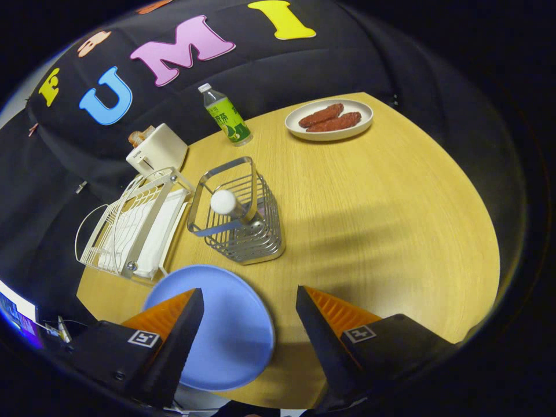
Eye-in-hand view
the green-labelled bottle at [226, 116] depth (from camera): 0.38 meters
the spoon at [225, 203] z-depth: 0.16 meters
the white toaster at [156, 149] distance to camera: 0.42 meters
